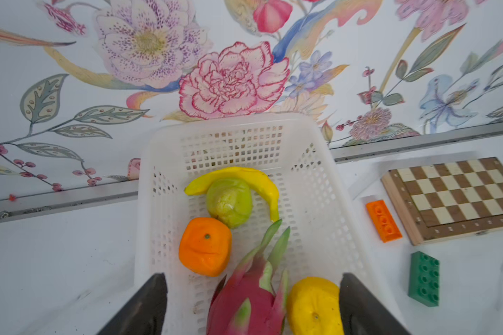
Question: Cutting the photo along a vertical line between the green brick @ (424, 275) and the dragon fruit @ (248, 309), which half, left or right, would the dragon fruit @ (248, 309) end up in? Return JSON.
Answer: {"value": "left"}

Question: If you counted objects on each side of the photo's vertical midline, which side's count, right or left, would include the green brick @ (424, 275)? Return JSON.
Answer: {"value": "right"}

